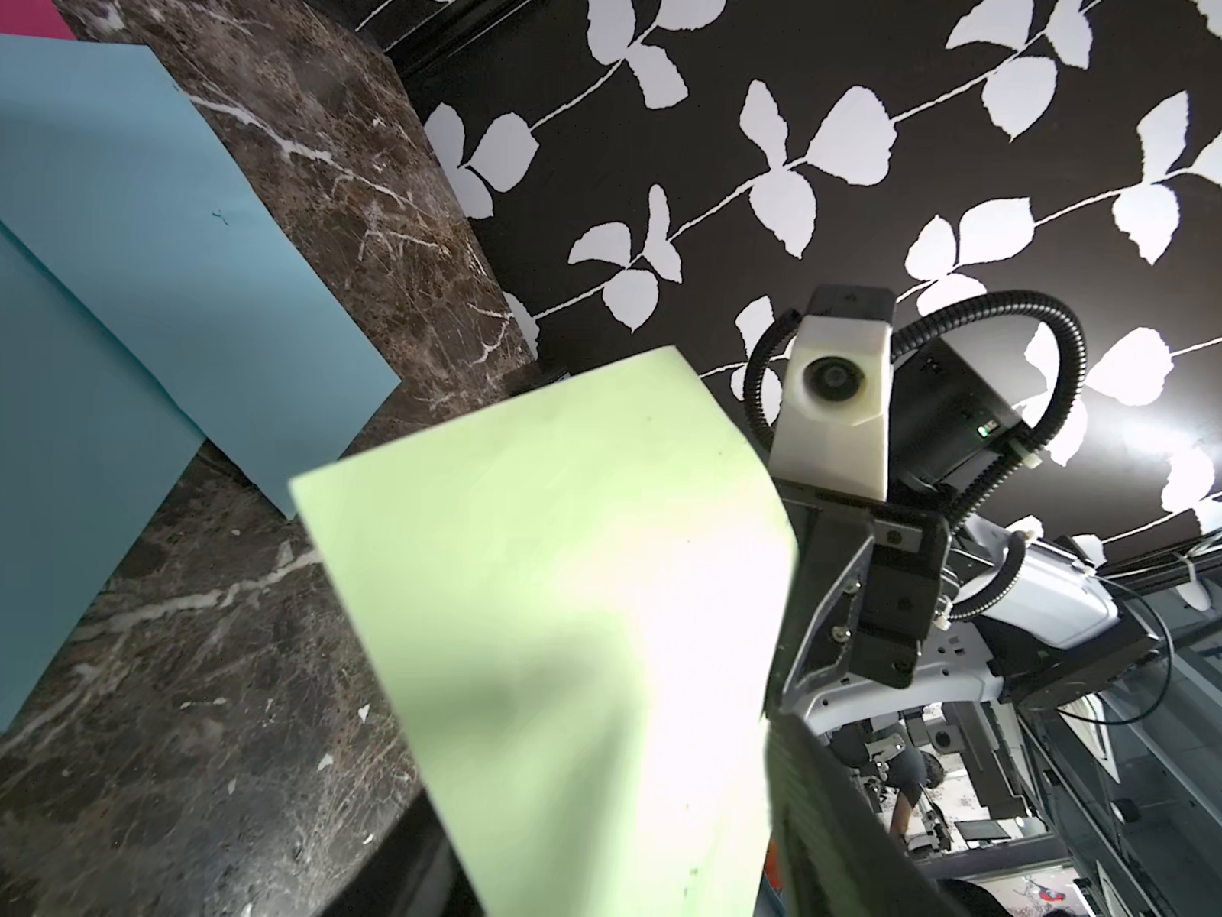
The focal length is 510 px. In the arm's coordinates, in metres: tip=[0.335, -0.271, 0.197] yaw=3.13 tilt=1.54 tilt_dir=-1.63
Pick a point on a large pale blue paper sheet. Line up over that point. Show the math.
Large pale blue paper sheet: at (68, 128)
Where the gripper would land: below the image
Error right in the image ~ -0.201 m
Error up in the image ~ 0.206 m
Image right, in the arm's axes = (cos(yaw), sin(yaw)) = (cos(3.13), sin(3.13)) = (-1.000, 0.012)
Image up, in the arm's axes = (-sin(yaw), cos(yaw)) = (-0.012, -1.000)
Move = error right * image right + error up * image up = -0.201 * (-1.000, 0.012) + 0.206 * (-0.012, -1.000) = (0.199, -0.208) m
Target = tip + move = (0.335, -0.271) + (0.199, -0.208) = (0.534, -0.479) m
Distance to move = sqrt(0.199**2 + (-0.208)**2) = 0.288 m
Lined up already (within 0.02 m)? 0.288 >= 0.02, so no
